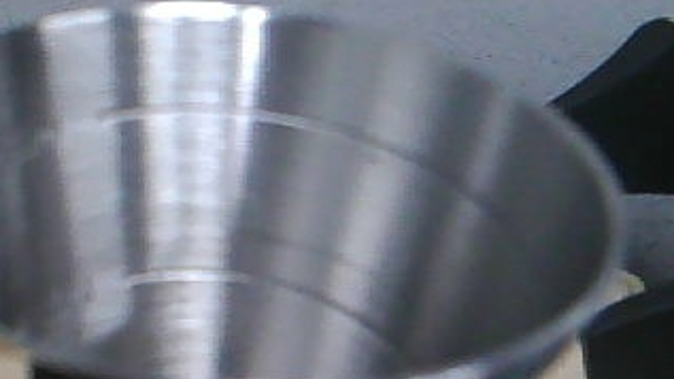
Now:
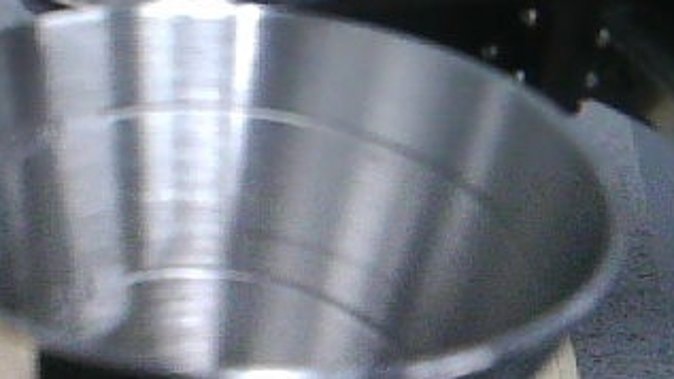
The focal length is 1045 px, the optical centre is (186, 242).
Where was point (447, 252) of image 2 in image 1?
moved
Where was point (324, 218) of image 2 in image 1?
moved
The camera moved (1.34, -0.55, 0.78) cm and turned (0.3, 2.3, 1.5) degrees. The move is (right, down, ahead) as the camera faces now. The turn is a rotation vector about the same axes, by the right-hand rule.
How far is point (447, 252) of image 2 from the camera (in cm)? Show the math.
Same point in image 1: it moved, so can't triangulate
Depth by eye ≈ 9.4 cm
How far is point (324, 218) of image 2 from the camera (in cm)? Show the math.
Same point in image 1: it moved, so can't triangulate
Depth by eye ≈ 10.1 cm
